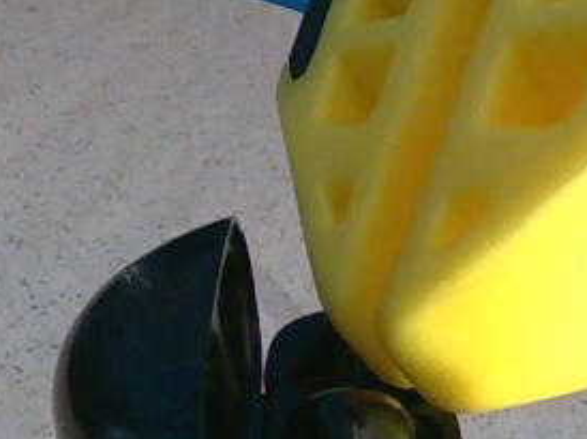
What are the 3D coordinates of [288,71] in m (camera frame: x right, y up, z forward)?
(0.000, 0.019, 0.107)

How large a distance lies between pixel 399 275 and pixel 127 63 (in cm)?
48.7

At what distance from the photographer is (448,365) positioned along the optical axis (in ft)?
0.242

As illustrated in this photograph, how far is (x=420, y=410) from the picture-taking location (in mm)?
84

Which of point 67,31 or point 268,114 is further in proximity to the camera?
point 67,31

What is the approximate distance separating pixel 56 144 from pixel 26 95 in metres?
0.051

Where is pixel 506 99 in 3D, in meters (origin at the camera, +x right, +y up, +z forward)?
(0.020, 0.011, 0.076)

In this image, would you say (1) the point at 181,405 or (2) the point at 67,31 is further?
(2) the point at 67,31

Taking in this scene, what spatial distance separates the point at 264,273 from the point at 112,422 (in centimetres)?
33.9

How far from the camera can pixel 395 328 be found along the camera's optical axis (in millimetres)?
74

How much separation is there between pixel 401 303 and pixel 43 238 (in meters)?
0.353

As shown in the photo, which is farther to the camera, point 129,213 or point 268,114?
point 268,114

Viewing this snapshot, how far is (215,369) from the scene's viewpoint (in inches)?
2.91

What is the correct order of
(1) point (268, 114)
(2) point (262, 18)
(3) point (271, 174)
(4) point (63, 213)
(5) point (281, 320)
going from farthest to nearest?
(2) point (262, 18), (1) point (268, 114), (3) point (271, 174), (4) point (63, 213), (5) point (281, 320)

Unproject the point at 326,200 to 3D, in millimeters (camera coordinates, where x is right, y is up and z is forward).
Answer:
(4, 2, 90)

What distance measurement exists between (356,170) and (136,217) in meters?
0.347

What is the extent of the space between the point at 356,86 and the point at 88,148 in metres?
0.384

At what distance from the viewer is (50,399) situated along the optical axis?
0.332 metres

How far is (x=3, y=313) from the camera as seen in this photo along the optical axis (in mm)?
364

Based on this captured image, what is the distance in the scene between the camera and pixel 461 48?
8.9cm

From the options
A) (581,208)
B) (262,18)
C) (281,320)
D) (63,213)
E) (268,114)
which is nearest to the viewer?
(581,208)

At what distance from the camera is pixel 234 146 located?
1.590 feet

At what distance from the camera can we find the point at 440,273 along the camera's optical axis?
7.1 centimetres
